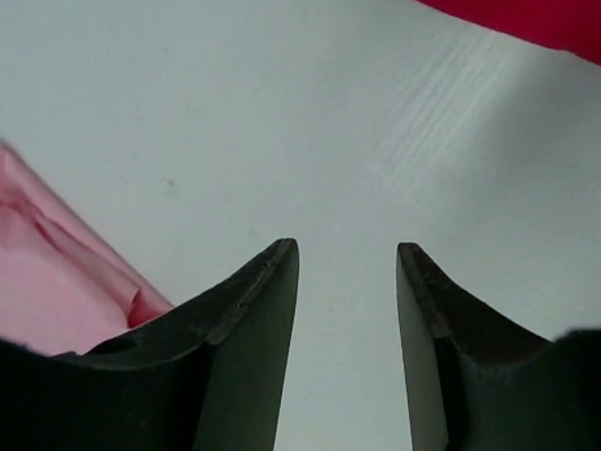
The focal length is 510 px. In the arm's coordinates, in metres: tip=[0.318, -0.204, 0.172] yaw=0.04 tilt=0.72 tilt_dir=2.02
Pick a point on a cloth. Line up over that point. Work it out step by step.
Cloth: at (38, 283)
Going straight down, the gripper lands at: (445, 163)
Offset right in the picture ≈ -0.330 m
Offset up in the picture ≈ -0.120 m
Picture right, in the arm's axes = (cos(yaw), sin(yaw)) = (cos(0.04), sin(0.04)) = (0.999, 0.040)
Picture up, in the arm's axes = (-sin(yaw), cos(yaw)) = (-0.040, 0.999)
Move = offset right × picture right + offset up × picture up = -0.330 × (0.999, 0.040) + (-0.120) × (-0.040, 0.999) = (-0.325, -0.133) m
Target = tip + move = (0.318, -0.204) + (-0.325, -0.133) = (-0.007, -0.337) m
Length of the move = √((-0.325)² + (-0.133)²) = 0.351 m
Lined up before moving (within 0.02 m)? 0.351 ≥ 0.02, so no
